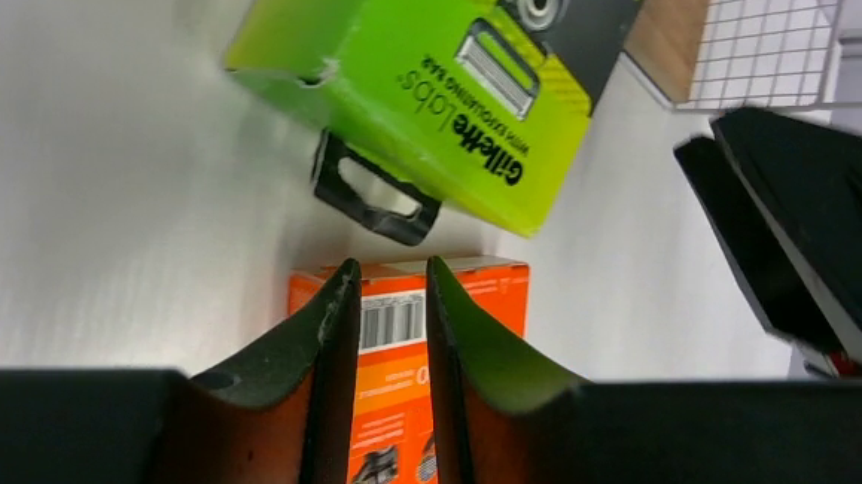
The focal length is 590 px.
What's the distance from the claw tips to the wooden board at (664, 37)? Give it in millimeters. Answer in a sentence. Measured at the fingertips, my distance to the wooden board is 253 mm.
